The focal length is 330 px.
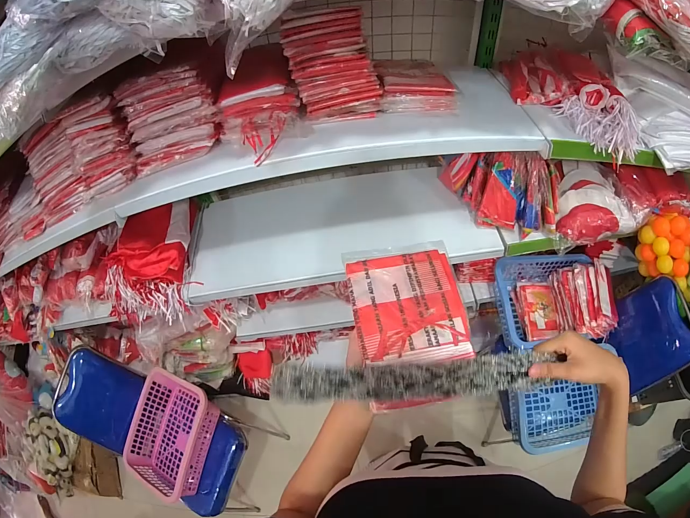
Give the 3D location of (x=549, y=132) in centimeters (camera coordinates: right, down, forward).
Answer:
(39.6, -26.5, 53.6)

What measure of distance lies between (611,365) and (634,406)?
3.524 feet

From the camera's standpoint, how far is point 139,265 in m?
0.755

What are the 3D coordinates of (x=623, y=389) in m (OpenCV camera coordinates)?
(0.322, 0.154, 0.264)

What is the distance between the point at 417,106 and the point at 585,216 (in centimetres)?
55.4

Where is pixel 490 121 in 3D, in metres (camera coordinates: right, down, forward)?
(0.275, -0.279, 0.568)

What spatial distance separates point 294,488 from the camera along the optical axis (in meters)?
0.349

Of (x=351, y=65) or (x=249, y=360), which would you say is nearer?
(x=351, y=65)

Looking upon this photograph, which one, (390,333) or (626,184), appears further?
(626,184)

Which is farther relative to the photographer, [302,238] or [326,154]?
[302,238]

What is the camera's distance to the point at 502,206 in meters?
0.782

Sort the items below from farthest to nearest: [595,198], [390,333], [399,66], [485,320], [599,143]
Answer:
[485,320], [595,198], [399,66], [599,143], [390,333]

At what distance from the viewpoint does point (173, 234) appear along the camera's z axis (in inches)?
31.46

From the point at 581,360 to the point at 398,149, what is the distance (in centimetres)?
42.6

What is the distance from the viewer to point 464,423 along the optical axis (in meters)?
1.229

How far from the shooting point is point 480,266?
3.429ft

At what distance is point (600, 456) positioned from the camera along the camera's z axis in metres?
0.262

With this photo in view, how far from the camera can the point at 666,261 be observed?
66.6 centimetres

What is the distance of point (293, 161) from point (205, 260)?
0.521 meters

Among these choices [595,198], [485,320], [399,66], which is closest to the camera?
[399,66]

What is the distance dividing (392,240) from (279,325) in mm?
542

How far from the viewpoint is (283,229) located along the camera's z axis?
98.8cm

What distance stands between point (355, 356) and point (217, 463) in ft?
2.922
